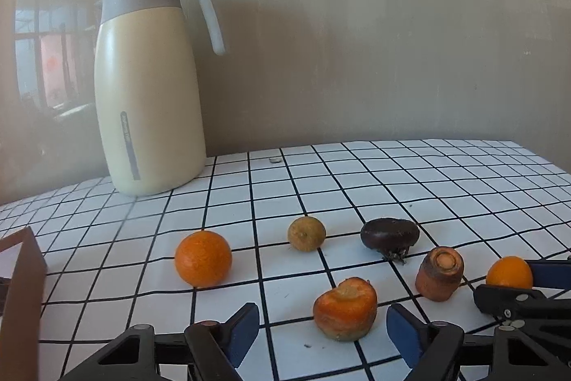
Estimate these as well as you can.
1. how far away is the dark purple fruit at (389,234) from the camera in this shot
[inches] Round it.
It's 9 inches away.
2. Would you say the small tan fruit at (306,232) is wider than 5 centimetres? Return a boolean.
false
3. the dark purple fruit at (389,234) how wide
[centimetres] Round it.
About 4 centimetres, judging by the image.
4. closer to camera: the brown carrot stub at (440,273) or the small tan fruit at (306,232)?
Pretty sure it's the brown carrot stub.
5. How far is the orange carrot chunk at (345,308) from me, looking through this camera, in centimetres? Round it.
Around 16 centimetres.
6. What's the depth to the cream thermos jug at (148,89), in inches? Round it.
About 10 inches from the camera.
